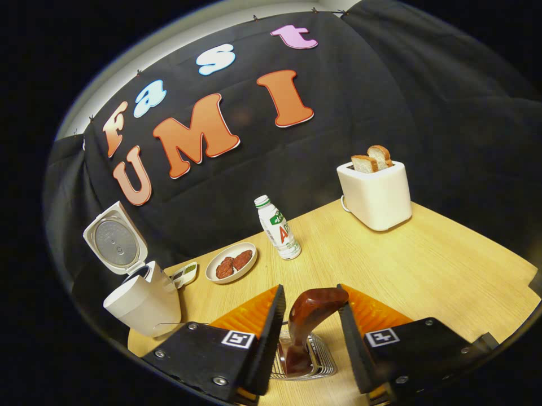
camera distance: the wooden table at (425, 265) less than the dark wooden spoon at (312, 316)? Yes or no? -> no
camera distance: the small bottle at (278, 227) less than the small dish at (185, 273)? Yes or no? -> yes
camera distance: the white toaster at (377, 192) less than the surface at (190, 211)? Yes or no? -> yes
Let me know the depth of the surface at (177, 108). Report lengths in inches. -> That's 24.3 inches.
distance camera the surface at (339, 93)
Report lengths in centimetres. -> 55.6 centimetres, roughly.
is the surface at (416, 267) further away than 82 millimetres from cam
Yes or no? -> yes
